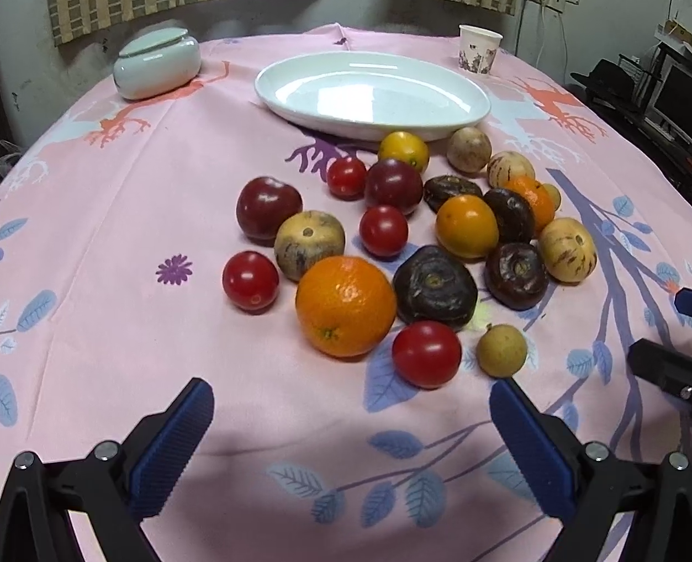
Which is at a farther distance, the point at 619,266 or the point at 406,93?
the point at 406,93

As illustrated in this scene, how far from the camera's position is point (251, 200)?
189 mm

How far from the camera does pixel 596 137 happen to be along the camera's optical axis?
347mm

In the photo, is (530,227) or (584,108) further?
(584,108)

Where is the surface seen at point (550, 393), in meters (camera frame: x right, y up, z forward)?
(0.109, -0.060, 0.150)

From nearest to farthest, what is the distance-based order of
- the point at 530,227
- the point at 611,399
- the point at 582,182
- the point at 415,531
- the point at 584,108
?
the point at 415,531 < the point at 611,399 < the point at 530,227 < the point at 582,182 < the point at 584,108

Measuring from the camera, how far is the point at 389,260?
204 millimetres

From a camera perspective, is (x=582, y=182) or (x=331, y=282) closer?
(x=331, y=282)

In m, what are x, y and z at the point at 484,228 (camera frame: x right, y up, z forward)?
(0.082, 0.031, 0.188)

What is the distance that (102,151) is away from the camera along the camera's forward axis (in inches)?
10.77

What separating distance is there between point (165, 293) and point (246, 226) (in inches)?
2.49

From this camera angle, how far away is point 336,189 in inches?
9.10

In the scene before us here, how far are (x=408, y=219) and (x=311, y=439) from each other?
0.154 metres

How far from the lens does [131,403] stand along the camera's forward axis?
0.137 m

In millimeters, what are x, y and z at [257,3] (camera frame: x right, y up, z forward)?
(-283, 876, 774)

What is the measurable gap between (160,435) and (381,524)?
9.5cm

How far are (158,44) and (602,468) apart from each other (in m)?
0.552

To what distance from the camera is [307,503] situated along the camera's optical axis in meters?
0.117

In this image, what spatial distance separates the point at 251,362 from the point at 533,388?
0.146 m

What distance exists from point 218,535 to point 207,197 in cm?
21.9

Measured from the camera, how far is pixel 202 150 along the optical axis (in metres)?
0.272

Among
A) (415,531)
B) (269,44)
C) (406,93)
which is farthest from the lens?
(269,44)

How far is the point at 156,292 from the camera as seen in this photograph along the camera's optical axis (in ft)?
0.586
